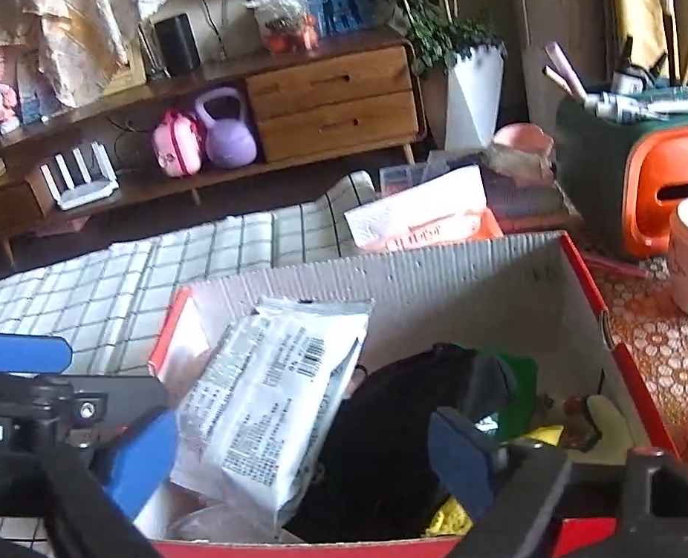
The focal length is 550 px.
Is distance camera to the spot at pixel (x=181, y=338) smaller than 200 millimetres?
no
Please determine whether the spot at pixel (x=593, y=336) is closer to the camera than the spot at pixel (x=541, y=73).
yes
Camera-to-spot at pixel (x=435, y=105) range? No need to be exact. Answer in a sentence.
The distance between the lens and the spot at pixel (x=435, y=105) is 1699 millimetres.
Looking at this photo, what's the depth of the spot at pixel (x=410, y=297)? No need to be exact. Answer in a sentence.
The depth of the spot at pixel (x=410, y=297) is 389 millimetres.
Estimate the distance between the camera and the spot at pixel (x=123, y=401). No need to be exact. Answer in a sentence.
The distance from the camera to the spot at pixel (x=123, y=401) is 178 millimetres.
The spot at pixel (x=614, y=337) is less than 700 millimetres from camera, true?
yes
